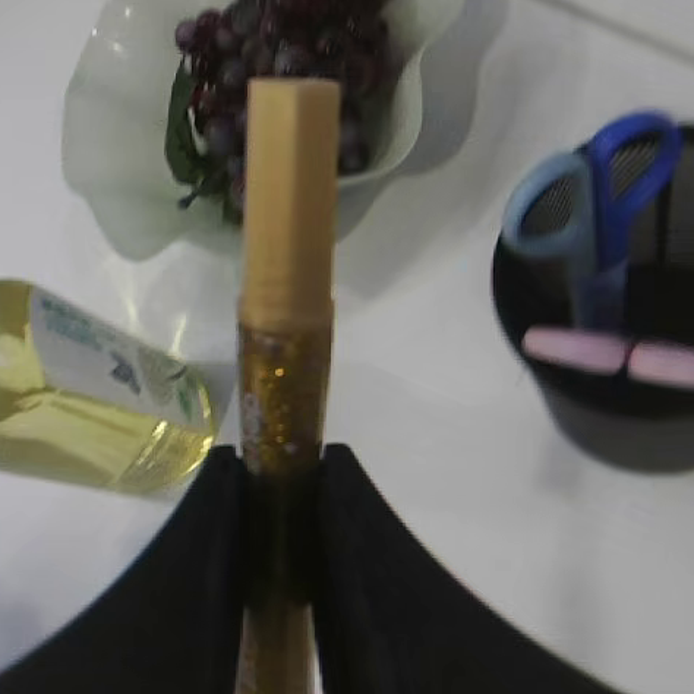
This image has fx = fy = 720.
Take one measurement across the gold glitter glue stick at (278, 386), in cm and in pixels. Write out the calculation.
True size: about 1.2 cm
Edge pixels: (242, 385), (326, 388)
Size in the image = sqrt((326 - 242)^2 + (388 - 385)^2) = 84 px
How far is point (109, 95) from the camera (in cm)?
40.9
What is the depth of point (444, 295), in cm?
32.9
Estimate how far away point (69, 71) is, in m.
0.51
